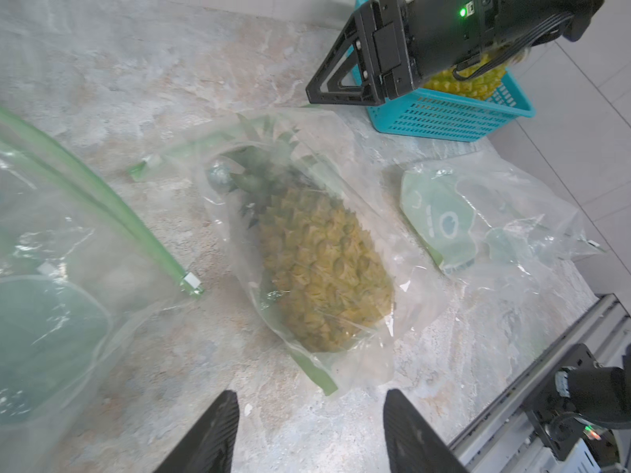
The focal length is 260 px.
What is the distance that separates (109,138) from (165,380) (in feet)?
0.820

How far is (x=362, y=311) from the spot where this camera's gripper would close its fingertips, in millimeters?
118

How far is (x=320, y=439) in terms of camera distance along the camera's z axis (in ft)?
0.809

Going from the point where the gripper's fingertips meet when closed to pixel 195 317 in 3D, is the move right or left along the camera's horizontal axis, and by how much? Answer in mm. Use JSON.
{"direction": "left", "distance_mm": 114}

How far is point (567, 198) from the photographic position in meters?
0.586

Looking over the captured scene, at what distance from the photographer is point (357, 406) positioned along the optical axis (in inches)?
10.69

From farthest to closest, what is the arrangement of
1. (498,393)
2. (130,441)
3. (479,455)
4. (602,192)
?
1. (602,192)
2. (498,393)
3. (479,455)
4. (130,441)

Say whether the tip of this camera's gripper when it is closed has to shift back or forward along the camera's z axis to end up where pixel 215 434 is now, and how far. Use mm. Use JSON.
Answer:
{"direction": "back", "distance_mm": 23}

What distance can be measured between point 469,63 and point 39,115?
1.388 ft

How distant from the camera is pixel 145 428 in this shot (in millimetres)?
205

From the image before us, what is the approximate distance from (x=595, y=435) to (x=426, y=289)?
0.992 ft

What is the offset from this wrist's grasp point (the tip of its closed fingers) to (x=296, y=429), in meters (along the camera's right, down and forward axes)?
(-0.017, 0.116, 0.150)

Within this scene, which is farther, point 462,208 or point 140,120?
point 462,208

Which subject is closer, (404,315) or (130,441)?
(130,441)

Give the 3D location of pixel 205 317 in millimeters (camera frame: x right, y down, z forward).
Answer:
(-107, 74, 254)

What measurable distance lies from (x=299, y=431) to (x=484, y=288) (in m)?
0.342

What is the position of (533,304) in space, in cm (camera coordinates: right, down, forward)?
(36.8, 10.8, 44.4)

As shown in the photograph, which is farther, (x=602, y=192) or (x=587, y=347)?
(x=602, y=192)

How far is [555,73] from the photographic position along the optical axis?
22.32 inches

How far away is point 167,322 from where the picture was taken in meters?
0.241

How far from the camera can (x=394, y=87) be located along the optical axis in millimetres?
243

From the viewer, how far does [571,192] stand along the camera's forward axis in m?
0.581

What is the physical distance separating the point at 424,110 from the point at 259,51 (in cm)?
29.1

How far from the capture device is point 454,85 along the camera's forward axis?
0.457m

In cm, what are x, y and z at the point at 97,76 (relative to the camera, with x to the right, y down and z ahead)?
(-26.2, -18.0, 32.4)

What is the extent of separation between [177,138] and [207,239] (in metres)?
0.131

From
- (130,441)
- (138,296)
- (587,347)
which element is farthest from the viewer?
(587,347)
